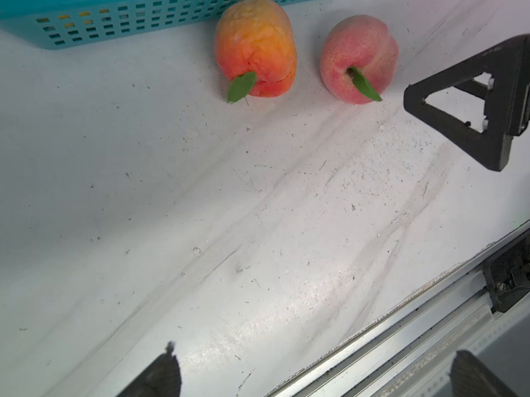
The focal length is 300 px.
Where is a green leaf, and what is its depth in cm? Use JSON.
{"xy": [242, 84], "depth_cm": 24.3}
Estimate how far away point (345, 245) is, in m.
0.31
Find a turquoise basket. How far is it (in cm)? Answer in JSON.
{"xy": [65, 11], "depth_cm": 14.3}
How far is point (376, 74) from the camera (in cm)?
26.6
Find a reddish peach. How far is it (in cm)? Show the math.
Position in the image: (361, 46)
Edges: (323, 47), (394, 71)
Span in pixels = √((394 − 323)² + (71 − 47)²) = 75 px
Physical span ≈ 6.8 cm
Depth = focal length × physical span ÷ span in pixels = 300 × 6.8 ÷ 75 = 27.2 cm
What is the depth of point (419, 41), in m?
0.37
